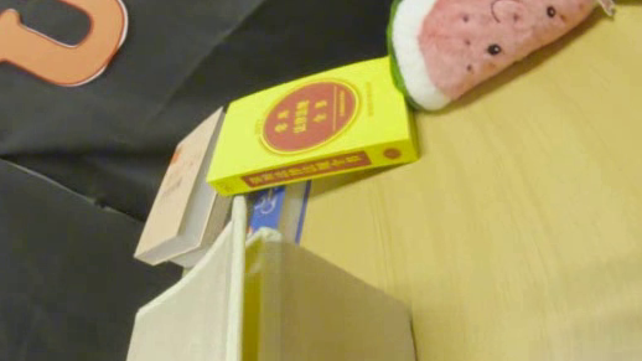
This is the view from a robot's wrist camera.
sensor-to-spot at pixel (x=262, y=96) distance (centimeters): 57.0
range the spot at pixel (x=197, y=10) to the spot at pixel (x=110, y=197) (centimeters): 61.0
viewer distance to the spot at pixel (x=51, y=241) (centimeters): 82.3
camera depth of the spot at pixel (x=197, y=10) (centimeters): 62.4
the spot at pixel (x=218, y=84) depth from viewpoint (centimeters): 73.4
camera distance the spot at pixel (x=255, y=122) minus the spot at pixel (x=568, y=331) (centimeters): 31.6
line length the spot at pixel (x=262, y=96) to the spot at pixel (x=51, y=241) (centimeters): 70.1
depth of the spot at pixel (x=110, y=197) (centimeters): 93.8
